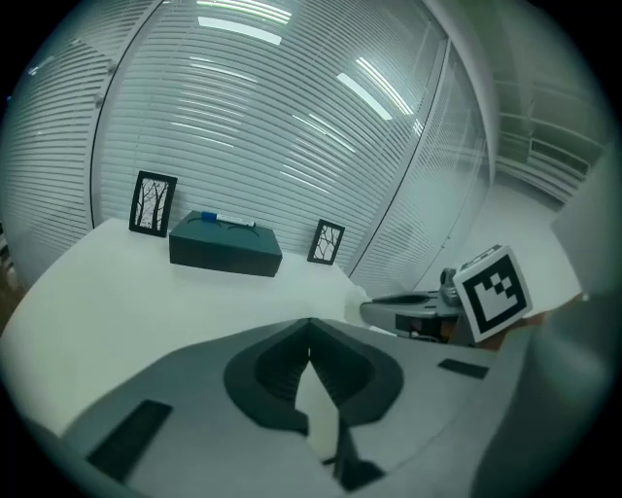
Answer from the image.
In this image, the depth of the surface at x=389, y=224 is roughly 680 mm.
The surface at x=348, y=201 sits 535 mm from the camera.
From where the picture was taken, the surface at x=413, y=251 is about 922 mm away.
The range from the camera to the surface at x=237, y=169 is 345 mm.
